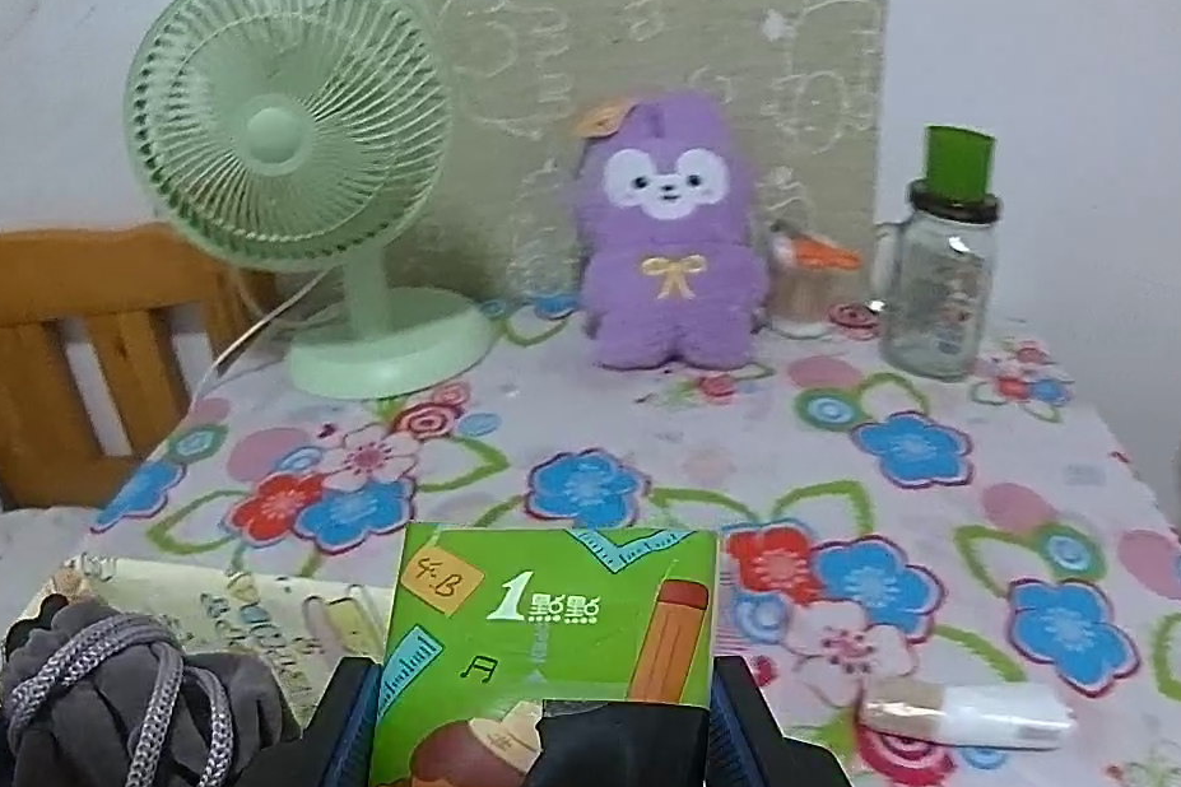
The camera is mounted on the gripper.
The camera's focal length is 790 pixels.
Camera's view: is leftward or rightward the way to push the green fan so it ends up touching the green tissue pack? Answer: Rightward.
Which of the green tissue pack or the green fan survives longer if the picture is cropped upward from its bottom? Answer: The green fan.
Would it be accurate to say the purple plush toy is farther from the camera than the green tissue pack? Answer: Yes.
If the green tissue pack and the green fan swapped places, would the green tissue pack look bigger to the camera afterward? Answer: No.
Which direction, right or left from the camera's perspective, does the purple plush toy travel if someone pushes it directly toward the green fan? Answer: Left.
